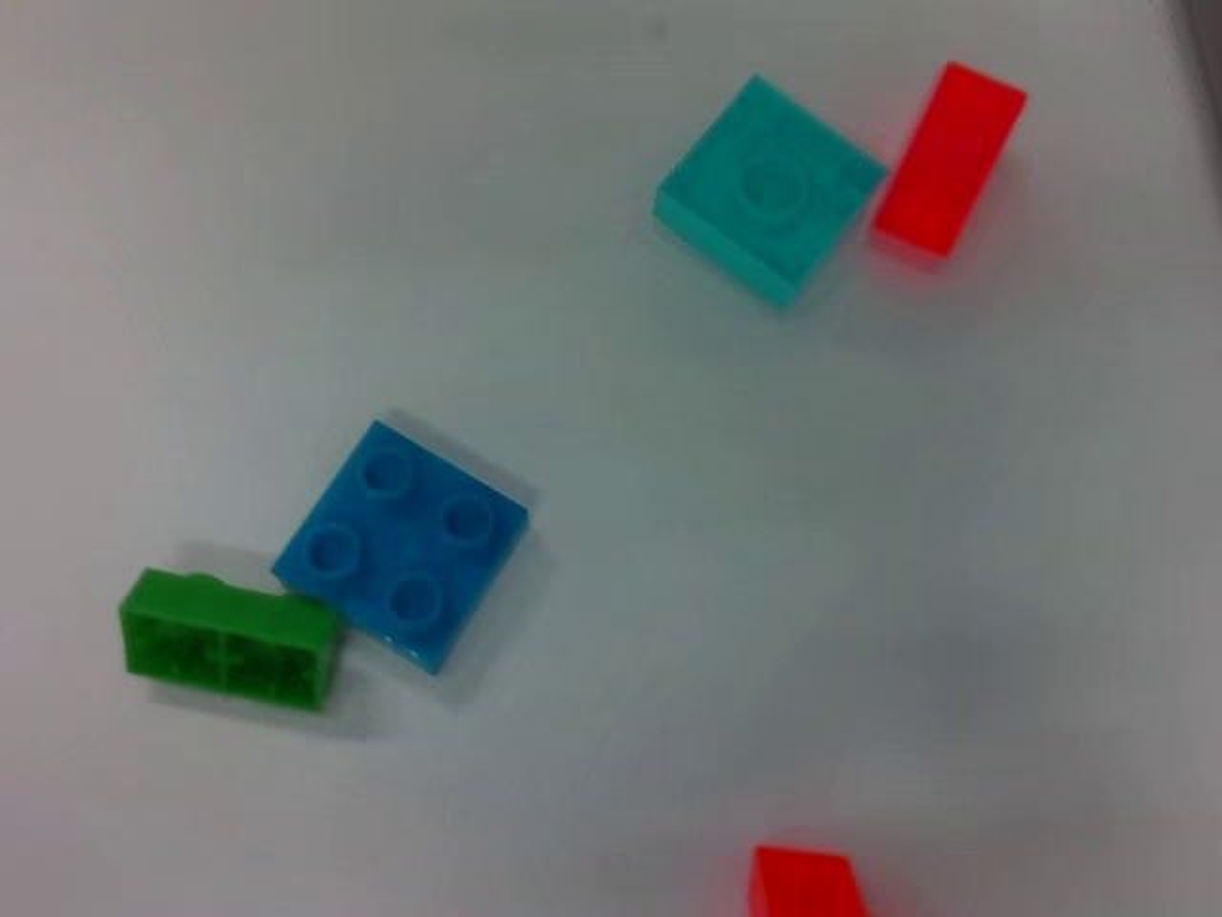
Question: If the arms must not cross, with one working from the image's left and the other from its right, which object goes to the left arm, the red block at (974,109) or the blue block at (405,543)?
Answer: The blue block

Question: If every pixel's x is replaced by image width minus x, does the green block at (197,631) then sit to the left or right of the blue block at (405,543)?
Answer: Right

Question: If a tape measure were stretched from the green block at (197,631) to the red block at (974,109), which way would it unroll in the image, right or left?
Answer: Right

